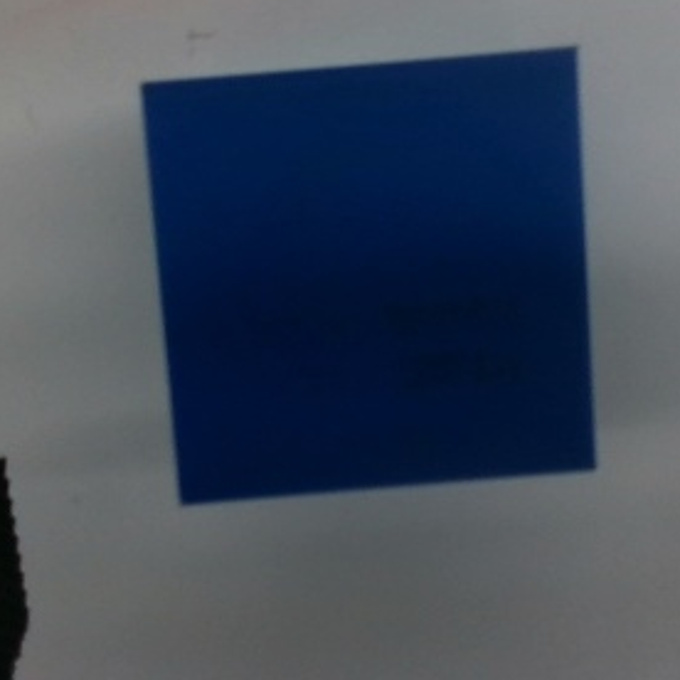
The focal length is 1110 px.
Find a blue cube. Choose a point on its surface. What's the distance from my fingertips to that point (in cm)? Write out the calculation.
Where the fingertips would meet: pixel (431, 542), depth ≈ 11.9 cm
Blue cube: pixel (373, 274), depth ≈ 12.8 cm
Forward = object depth - fingertip depth = 12.8 - 11.9 = 0.9 cm
Right of the fingertips ≈ -0.6 cm
Down from the fingertips ≈ -2.8 cm
Distance = √(forward² + right² + down²) = √(0.9² + (-0.6)² + (-2.8)²) = 3.0 cm
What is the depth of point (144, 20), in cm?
16.9
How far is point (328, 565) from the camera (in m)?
0.18
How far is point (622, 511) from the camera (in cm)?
17.8
